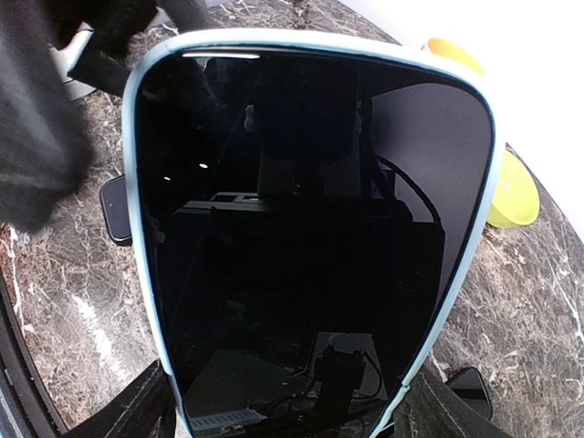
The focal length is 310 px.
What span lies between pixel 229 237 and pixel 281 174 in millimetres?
17

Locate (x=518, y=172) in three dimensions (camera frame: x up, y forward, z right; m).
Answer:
(0.064, 0.340, 0.321)

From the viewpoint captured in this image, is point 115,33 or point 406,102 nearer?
point 406,102

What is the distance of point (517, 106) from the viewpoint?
403 mm

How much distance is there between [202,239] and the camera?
0.203 feet

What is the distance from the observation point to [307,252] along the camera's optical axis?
0.06 meters

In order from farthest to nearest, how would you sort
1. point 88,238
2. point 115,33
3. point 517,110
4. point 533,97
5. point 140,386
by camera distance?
point 517,110 > point 533,97 > point 88,238 > point 115,33 > point 140,386

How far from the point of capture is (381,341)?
0.07 m

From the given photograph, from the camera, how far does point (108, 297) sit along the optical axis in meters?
0.26

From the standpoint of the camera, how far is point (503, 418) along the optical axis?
24.5cm

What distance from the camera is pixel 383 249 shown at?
0.198ft

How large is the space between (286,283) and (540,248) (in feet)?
1.53

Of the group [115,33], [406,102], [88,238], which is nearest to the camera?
[406,102]

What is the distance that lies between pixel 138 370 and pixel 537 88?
650 millimetres

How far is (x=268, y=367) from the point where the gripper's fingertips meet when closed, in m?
0.02

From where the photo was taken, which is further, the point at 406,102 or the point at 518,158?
the point at 518,158

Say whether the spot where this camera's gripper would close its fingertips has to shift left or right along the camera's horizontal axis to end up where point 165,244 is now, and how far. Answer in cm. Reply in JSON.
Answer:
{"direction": "left", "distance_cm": 2.5}

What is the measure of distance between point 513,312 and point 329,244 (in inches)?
14.95

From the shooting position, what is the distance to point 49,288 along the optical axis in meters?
0.25

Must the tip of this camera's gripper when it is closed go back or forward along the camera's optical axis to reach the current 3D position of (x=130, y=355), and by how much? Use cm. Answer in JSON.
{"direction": "forward", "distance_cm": 14.6}

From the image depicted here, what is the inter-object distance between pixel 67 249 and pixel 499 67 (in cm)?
66.3

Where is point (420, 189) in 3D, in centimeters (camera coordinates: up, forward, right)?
(0.6, 5.4, 2.5)

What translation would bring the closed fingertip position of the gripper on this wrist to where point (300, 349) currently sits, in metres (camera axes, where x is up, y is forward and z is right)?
(0.020, -0.021, 0.004)

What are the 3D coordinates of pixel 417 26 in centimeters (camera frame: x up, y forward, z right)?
(36.3, 47.3, 25.2)

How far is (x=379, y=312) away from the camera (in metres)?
0.07

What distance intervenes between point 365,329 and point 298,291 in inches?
0.76

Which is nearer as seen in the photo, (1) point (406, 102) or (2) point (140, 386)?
(1) point (406, 102)
